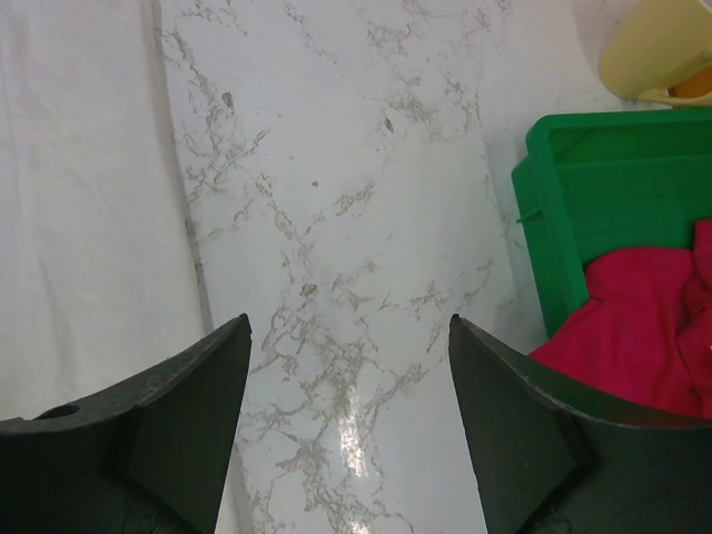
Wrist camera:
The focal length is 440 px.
How far away along the pointing direction is the white cloth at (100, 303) from the gripper fingertips? A rough figure will do.
approximately 90 mm
Which way is the white cloth from the gripper, left or right?
left
